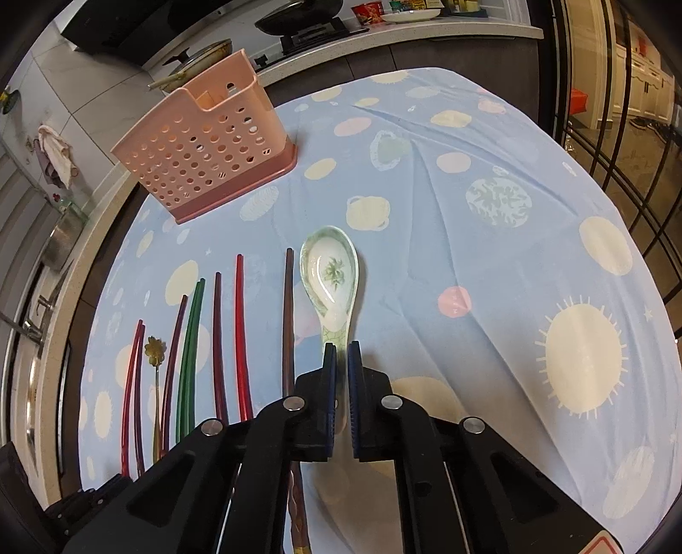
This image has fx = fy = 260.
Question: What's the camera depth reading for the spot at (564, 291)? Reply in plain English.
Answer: In this image, the depth of the spot at (564, 291) is roughly 11.4cm.

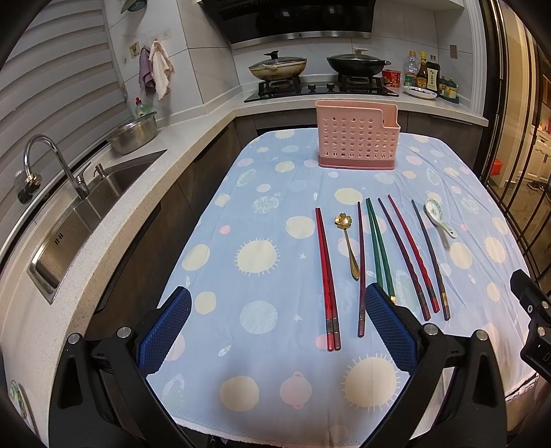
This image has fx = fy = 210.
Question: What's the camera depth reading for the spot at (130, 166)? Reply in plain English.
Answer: In this image, the depth of the spot at (130, 166) is roughly 61.7cm.

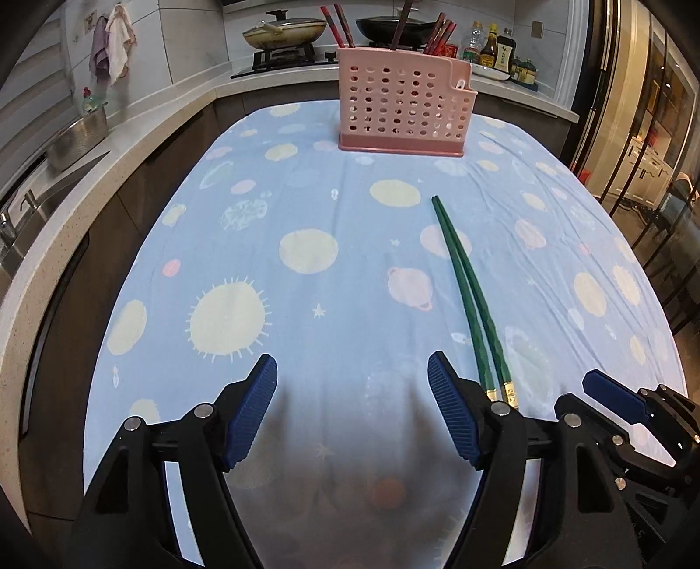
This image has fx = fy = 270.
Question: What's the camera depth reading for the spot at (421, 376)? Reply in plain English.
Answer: In this image, the depth of the spot at (421, 376) is roughly 15.8cm.

